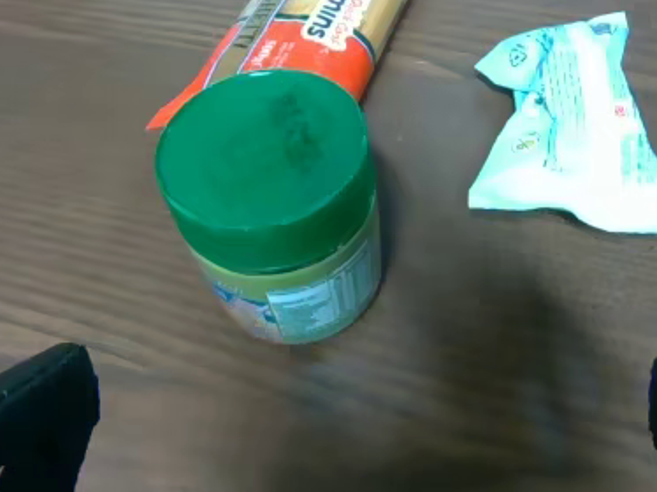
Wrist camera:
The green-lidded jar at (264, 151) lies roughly 9.2 cm from the fingertips.
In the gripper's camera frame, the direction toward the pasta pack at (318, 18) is up.
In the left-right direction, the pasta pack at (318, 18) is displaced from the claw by 2.6 cm left.
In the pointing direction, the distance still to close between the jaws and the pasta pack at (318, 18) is 22.3 cm.
